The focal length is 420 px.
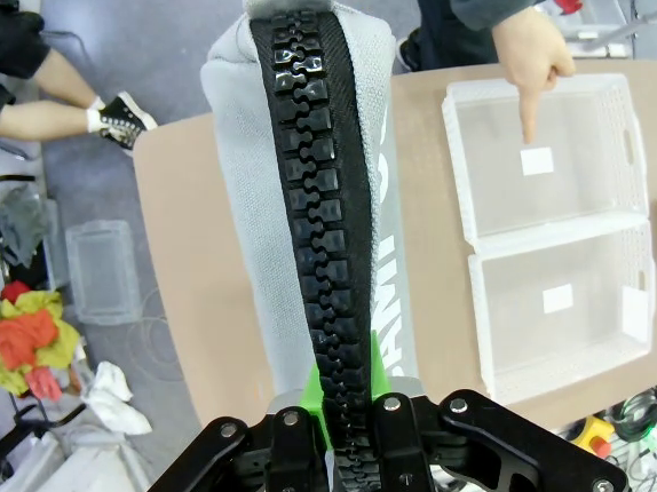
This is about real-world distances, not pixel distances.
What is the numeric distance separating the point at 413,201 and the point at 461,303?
16.0 centimetres

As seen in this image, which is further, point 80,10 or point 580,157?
point 80,10

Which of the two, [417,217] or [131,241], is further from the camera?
[131,241]

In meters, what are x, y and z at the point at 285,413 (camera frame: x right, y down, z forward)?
(-0.012, 0.047, 0.109)

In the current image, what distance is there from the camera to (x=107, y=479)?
1.349 metres

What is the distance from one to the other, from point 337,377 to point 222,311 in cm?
48.5

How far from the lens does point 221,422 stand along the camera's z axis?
107mm

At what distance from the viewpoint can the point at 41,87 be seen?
1047mm

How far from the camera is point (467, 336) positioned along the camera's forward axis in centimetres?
56.9

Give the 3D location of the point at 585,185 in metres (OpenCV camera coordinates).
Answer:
(0.386, -0.090, 0.538)

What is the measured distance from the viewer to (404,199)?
0.548 metres

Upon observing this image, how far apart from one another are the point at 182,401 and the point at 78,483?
588 mm

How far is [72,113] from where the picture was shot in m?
1.129

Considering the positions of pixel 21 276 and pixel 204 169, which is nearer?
pixel 204 169

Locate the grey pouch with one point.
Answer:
[235,166]

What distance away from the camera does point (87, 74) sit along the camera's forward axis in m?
1.360

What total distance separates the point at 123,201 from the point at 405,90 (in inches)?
48.88

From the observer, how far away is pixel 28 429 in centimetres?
137.2
